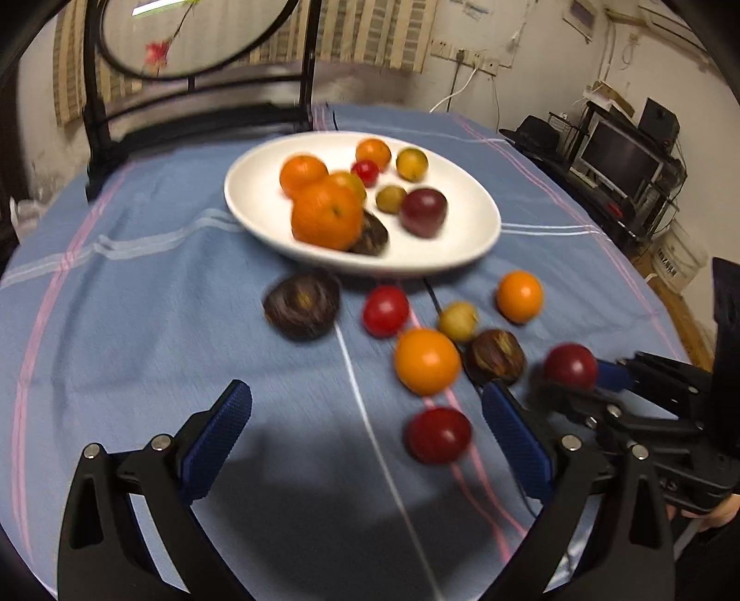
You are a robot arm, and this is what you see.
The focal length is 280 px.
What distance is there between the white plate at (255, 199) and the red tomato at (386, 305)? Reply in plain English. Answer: The distance from the white plate at (255, 199) to the red tomato at (386, 305) is 16.2 centimeters.
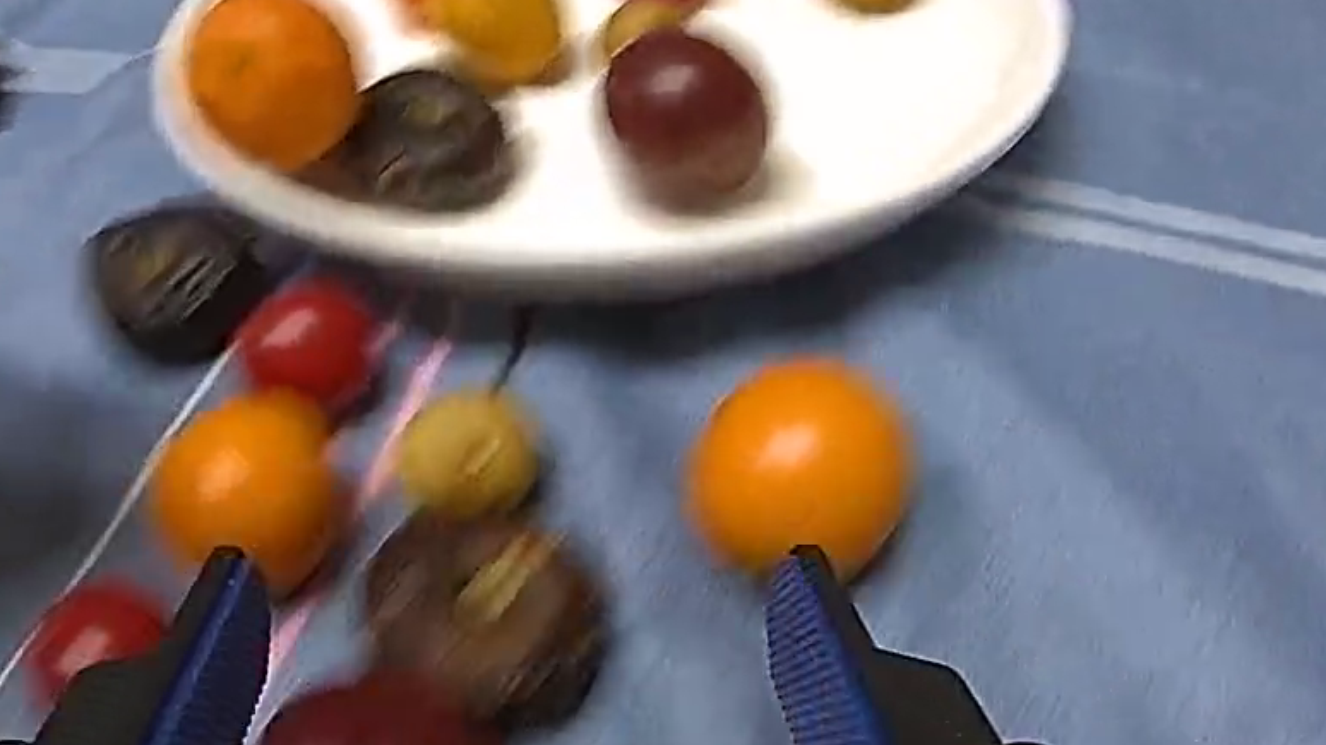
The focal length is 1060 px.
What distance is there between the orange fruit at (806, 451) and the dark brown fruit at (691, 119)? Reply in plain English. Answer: The distance from the orange fruit at (806, 451) to the dark brown fruit at (691, 119) is 9.5 centimeters.
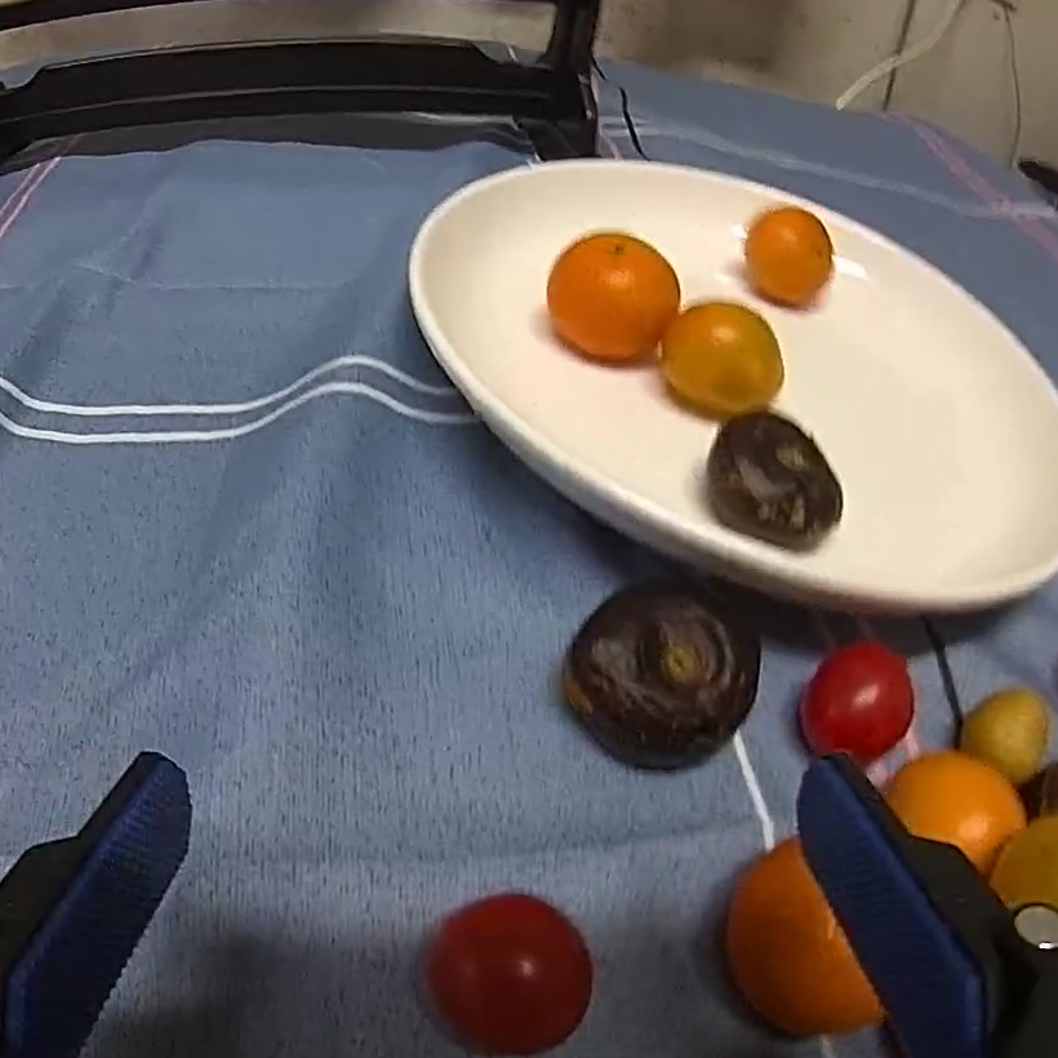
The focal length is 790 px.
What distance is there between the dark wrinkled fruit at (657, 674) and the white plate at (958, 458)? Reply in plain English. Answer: The distance from the dark wrinkled fruit at (657, 674) to the white plate at (958, 458) is 18.1 centimeters.
